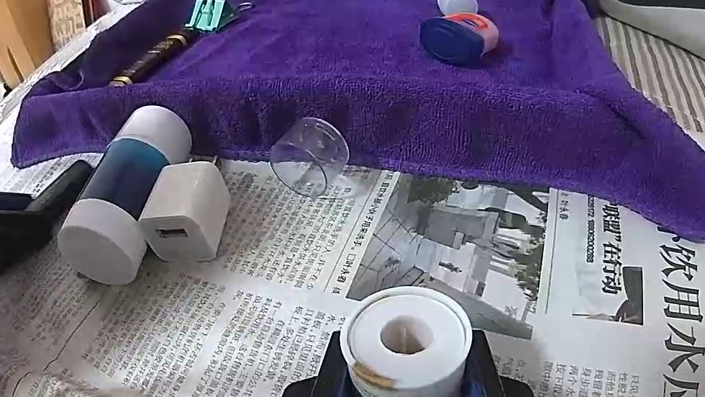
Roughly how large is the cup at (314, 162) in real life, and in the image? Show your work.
Real size ≈ 2.7 cm
Edges: (285, 133), (334, 181)
Apparent size = sqrt((334 - 285)^2 + (181 - 133)^2) = 69 px
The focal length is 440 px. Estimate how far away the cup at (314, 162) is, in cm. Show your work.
Distance from the camera = focal length * real size / apparent size = 440 * 2.7 / 69 = 17.2 cm
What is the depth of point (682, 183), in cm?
13.8
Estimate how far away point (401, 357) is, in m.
0.10
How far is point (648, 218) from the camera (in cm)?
15.1
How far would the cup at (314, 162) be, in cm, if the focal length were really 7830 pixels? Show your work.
Distance from the camera = focal length * real size / apparent size = 7830 * 2.7 / 69 = 306.4 cm
